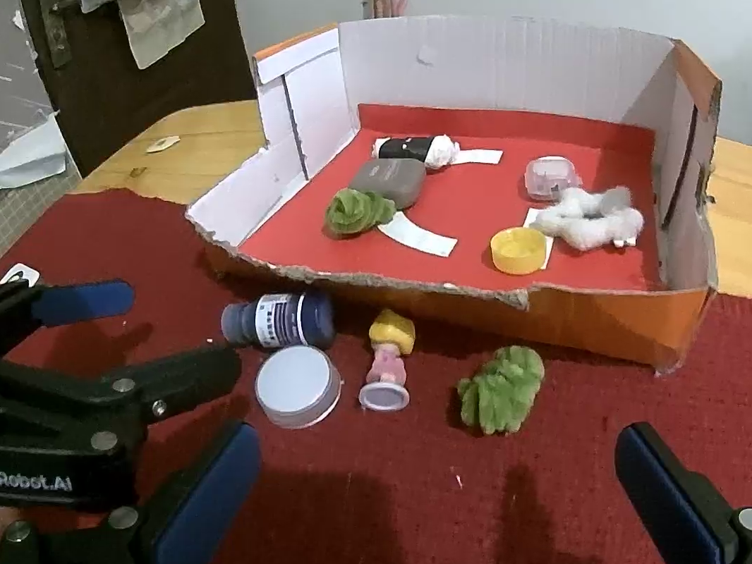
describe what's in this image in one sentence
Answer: Robot gripper fingers over a dark red cloth with a small bottle, a round white-topped lid or tin, a little figurine and a green fuzzy item, in front of an open cardboard box with a red base holding more small objects.
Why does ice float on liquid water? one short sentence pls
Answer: Ice is less dense than liquid water.
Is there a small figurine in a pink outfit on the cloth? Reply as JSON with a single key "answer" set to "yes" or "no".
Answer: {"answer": "yes"}
the yellow cap at column 518, row 250 how wide
(in mm) No need to be exact. Leave out the unit.
Answer: 33
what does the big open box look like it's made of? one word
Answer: Cardboard
